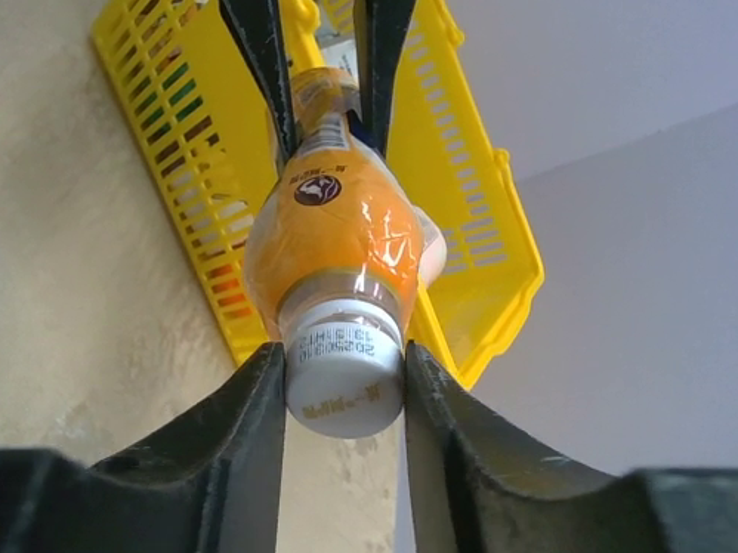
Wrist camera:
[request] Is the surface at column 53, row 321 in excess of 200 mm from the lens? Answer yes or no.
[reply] Yes.
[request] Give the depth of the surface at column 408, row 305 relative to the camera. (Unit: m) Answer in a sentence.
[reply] In this image, the depth of the surface at column 408, row 305 is roughly 0.172 m.
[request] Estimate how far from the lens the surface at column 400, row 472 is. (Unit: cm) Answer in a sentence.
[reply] From where the picture was taken, the surface at column 400, row 472 is about 76.2 cm away.
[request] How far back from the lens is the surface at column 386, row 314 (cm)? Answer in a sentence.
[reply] The z-distance from the camera to the surface at column 386, row 314 is 15.0 cm.
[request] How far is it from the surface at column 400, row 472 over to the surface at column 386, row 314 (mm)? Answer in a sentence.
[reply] Taking depth into account, the surface at column 400, row 472 and the surface at column 386, row 314 are 662 mm apart.
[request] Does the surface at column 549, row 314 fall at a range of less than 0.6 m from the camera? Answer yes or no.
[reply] No.
